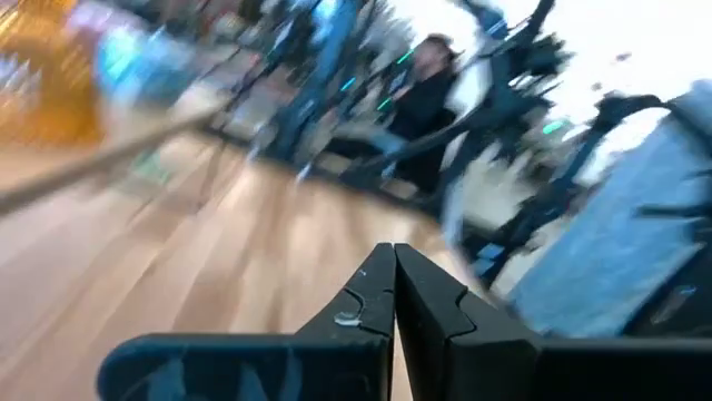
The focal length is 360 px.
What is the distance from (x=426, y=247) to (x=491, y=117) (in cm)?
26.6

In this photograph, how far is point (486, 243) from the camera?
0.940 m

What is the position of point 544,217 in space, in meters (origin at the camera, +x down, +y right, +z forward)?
(0.034, 0.476, 0.920)

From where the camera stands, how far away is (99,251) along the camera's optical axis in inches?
13.14

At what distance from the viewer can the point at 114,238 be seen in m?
0.356

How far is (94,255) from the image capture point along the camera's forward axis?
1.073 ft

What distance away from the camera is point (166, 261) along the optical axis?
361mm

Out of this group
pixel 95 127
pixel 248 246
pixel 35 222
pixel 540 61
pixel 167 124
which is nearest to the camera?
pixel 95 127

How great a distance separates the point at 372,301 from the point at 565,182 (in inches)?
38.13

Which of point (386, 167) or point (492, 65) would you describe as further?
point (386, 167)

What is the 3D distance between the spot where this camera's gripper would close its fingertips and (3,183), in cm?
16.3

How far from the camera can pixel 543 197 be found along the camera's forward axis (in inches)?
35.92

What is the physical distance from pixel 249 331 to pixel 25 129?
0.225 m

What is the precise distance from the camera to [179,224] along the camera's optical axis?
423mm

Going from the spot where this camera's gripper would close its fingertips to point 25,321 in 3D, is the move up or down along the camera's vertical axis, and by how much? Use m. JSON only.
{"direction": "down", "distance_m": 0.062}

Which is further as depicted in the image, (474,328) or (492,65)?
(492,65)

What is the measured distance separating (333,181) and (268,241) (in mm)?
361

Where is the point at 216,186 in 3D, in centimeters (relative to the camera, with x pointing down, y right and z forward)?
(-2.7, -21.8, 54.9)

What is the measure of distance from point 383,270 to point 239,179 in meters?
0.569

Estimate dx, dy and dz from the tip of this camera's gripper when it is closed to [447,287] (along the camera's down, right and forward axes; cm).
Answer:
(-0.2, 0.9, -3.4)

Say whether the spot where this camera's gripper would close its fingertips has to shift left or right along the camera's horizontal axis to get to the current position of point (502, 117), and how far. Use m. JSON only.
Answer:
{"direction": "right", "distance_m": 0.247}

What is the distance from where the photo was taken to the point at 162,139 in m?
0.265

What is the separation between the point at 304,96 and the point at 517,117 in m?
0.404

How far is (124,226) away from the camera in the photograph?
14.85 inches

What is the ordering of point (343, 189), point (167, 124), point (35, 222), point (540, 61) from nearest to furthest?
1. point (167, 124)
2. point (35, 222)
3. point (540, 61)
4. point (343, 189)

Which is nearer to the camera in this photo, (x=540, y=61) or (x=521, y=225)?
(x=540, y=61)

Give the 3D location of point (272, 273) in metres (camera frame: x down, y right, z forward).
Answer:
(0.079, -0.100, 0.415)
